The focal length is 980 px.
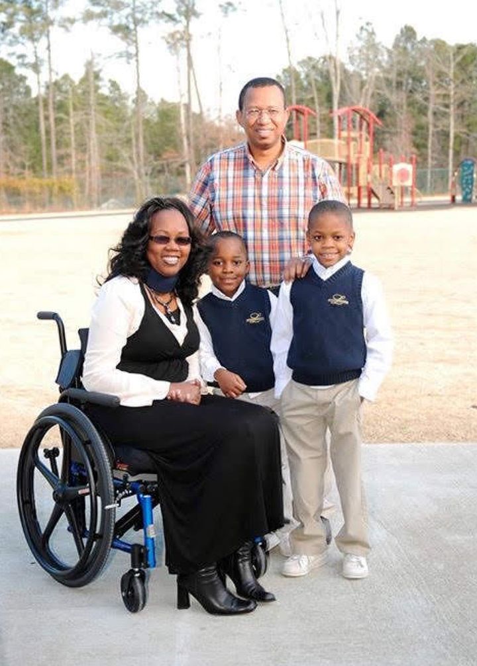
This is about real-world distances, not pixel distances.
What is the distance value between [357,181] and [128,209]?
14.3 meters

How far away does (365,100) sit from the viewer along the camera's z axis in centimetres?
6044

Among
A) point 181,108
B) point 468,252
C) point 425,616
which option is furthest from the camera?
point 181,108

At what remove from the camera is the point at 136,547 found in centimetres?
289

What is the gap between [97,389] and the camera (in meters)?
3.04

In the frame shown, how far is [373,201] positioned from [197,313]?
35348 millimetres

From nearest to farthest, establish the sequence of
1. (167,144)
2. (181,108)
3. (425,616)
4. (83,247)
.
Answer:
(425,616) < (83,247) < (181,108) < (167,144)

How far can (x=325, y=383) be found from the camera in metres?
3.14

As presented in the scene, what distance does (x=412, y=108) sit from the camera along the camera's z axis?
212ft

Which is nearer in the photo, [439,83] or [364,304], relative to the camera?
[364,304]

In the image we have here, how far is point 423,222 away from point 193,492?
21.2m

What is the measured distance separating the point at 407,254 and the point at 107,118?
48862 mm

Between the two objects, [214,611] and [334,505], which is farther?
[334,505]

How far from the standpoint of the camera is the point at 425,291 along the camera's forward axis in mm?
10742

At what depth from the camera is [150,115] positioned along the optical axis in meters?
63.9

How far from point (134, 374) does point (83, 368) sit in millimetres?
165

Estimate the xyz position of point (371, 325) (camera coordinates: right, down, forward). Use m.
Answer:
(0.42, -0.03, 3.12)

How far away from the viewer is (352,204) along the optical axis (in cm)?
3647

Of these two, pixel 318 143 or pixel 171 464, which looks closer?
pixel 171 464

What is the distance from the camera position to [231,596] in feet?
9.59

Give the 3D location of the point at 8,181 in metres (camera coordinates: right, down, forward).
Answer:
(-10.58, -6.99, 45.41)

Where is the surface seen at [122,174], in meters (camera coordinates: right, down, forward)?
(-6.61, -9.09, 56.31)

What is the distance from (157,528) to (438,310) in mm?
6174
